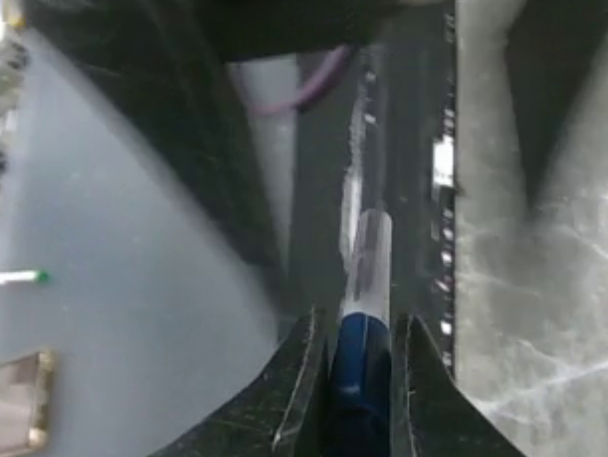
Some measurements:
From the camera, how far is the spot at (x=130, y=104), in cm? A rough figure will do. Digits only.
13
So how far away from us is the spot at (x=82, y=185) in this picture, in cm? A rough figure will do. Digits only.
69
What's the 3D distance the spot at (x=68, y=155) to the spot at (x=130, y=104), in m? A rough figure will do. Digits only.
0.62
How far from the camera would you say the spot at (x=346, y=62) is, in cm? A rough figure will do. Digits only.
51
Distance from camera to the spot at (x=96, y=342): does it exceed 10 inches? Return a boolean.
True
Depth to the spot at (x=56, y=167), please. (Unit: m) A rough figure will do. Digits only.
0.73
